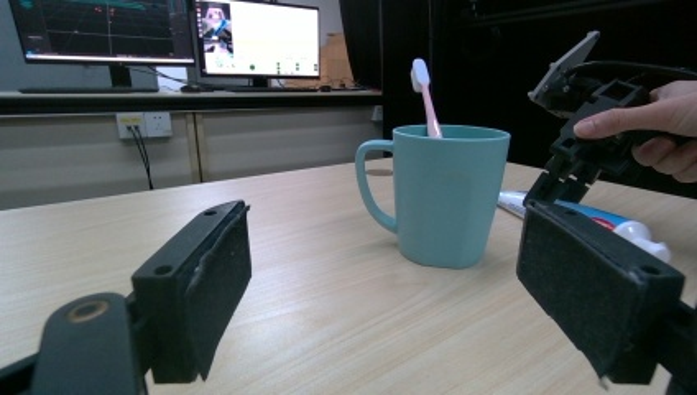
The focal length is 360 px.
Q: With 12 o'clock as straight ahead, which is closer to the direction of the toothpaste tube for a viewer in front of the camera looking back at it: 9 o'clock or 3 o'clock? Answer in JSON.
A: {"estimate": "9 o'clock"}
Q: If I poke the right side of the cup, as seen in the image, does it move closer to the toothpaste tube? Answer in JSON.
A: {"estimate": "no"}
